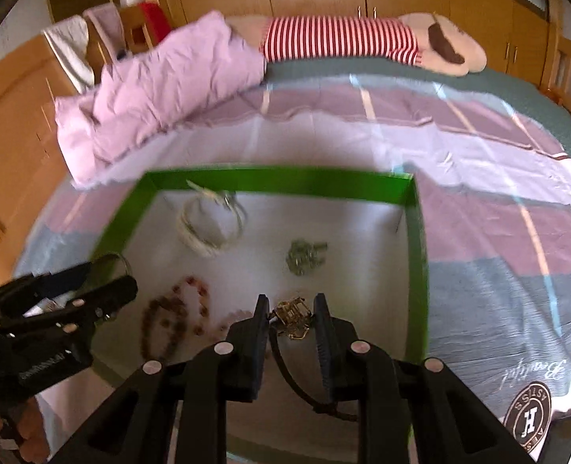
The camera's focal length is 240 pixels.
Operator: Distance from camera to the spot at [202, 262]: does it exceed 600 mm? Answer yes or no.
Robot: No
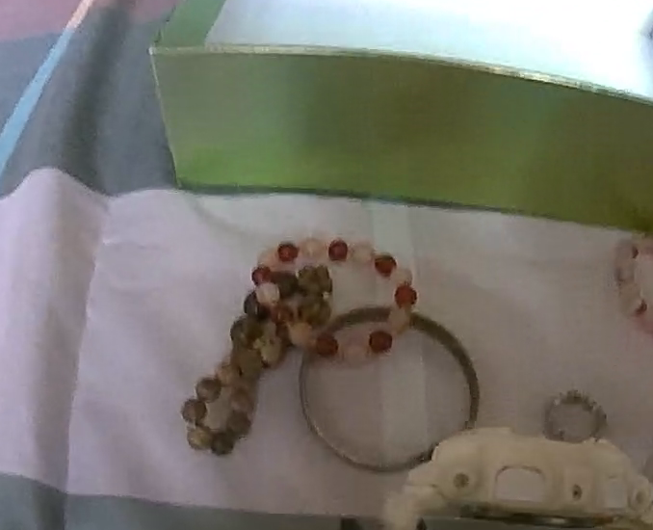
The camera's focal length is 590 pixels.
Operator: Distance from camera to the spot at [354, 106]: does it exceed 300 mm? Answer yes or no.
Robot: No
